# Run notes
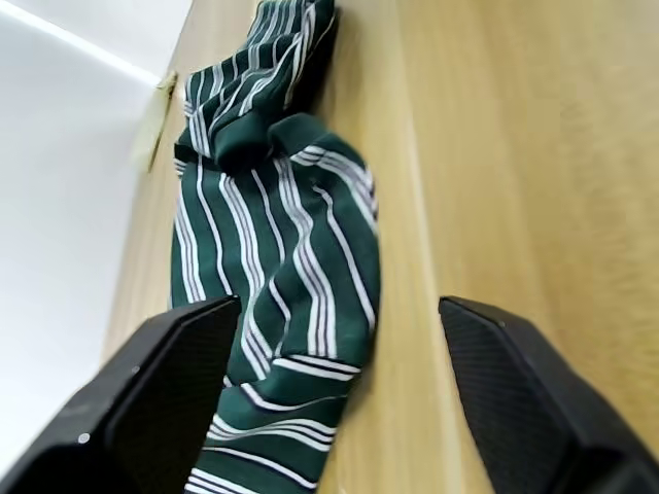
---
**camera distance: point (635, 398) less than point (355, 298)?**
yes

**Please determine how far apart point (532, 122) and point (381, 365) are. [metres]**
roughly 0.109 m

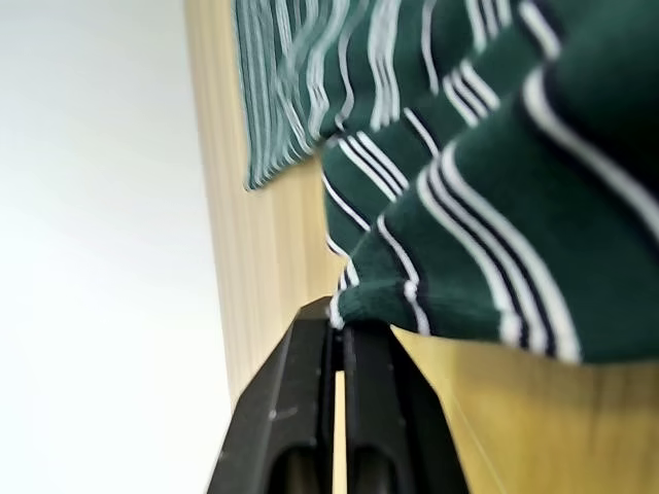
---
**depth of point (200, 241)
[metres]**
roughly 0.669 m

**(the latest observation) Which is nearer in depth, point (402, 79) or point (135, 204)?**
point (402, 79)

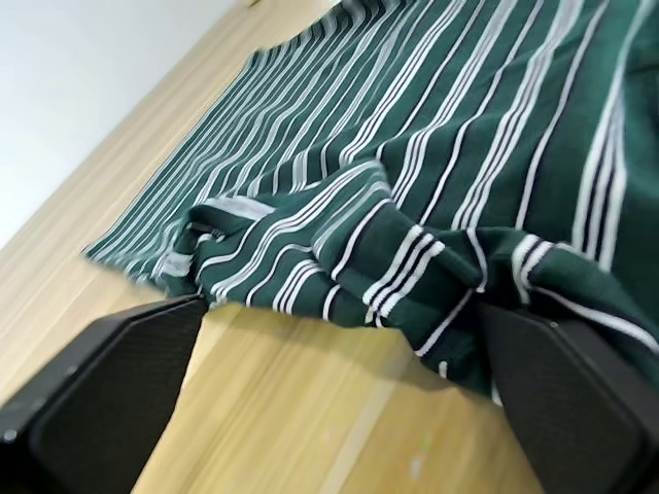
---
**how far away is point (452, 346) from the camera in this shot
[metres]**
roughly 0.088 m

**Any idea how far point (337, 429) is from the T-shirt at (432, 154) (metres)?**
roughly 0.115 m

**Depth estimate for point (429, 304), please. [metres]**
roughly 0.091 m

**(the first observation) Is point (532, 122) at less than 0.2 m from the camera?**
yes

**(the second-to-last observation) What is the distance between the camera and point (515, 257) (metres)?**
roughly 0.072 m

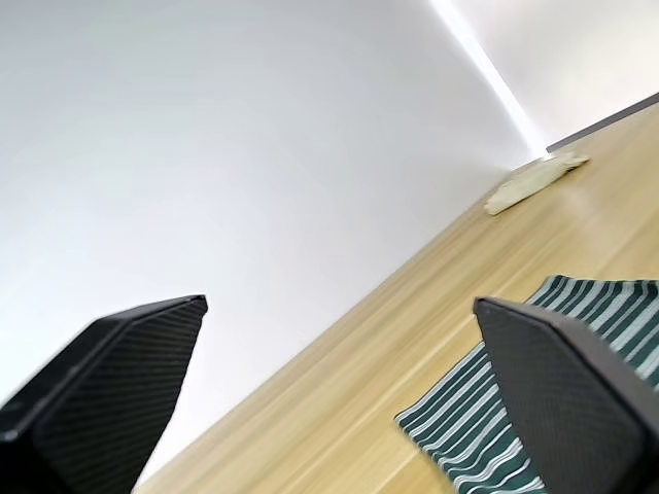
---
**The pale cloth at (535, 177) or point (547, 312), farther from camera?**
the pale cloth at (535, 177)

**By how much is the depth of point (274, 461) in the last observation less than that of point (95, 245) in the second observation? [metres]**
0.116 m

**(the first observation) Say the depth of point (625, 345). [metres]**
roughly 0.082 m

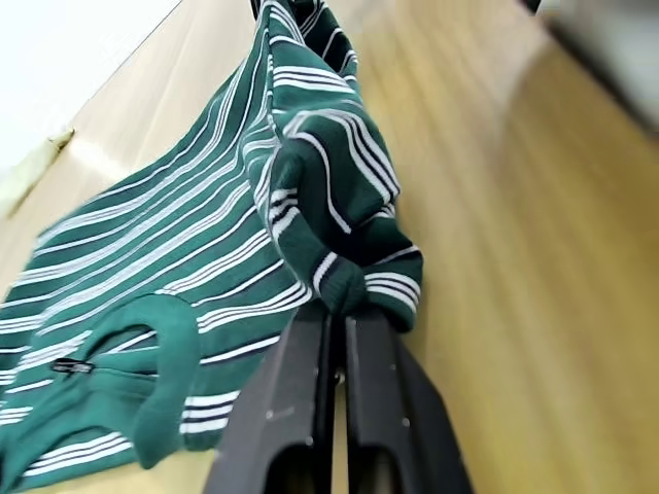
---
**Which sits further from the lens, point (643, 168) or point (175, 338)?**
point (175, 338)

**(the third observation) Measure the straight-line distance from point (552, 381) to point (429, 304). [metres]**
roughly 0.035 m

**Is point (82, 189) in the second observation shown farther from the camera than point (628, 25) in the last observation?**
yes

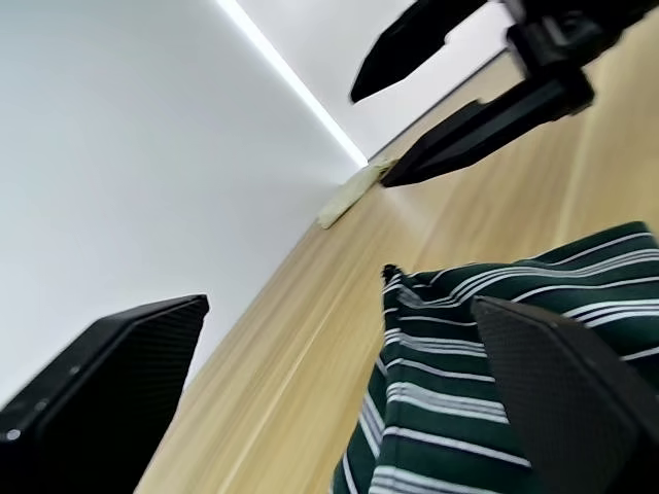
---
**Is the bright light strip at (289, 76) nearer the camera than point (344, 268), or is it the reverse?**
point (344, 268)

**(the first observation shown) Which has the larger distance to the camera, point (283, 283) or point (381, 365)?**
point (283, 283)

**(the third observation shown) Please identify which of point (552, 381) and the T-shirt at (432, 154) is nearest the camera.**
point (552, 381)

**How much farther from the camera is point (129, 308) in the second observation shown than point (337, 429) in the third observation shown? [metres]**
0.517 m

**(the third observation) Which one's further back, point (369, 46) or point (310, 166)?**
point (369, 46)

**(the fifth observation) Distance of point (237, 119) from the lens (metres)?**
roughly 0.245 m

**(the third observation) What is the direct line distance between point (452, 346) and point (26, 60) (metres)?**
roughly 0.807 m

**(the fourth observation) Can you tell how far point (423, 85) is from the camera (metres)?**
roughly 0.875 m

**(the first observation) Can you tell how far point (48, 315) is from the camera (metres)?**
roughly 0.605 m

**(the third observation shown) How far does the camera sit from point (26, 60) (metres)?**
roughly 0.522 m

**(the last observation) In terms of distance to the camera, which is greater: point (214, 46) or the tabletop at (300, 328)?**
point (214, 46)

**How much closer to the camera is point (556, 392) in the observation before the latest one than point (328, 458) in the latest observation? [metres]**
0.127 m

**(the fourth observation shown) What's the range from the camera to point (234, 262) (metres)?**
roughly 0.730 m

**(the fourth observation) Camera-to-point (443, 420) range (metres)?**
roughly 0.333 m

